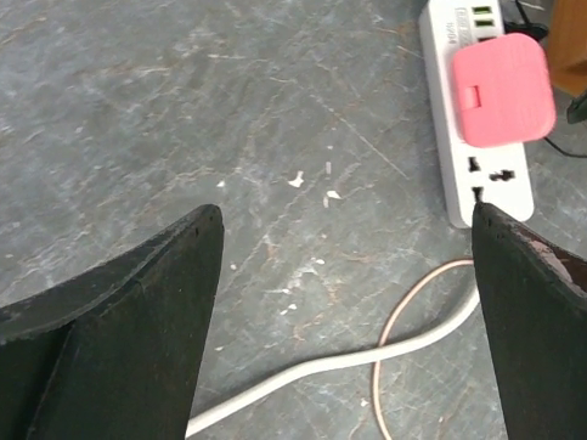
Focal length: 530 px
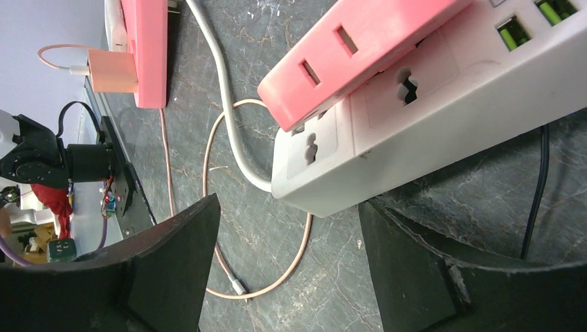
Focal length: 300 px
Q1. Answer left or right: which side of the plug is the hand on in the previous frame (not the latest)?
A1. left

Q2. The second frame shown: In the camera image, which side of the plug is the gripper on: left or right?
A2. right

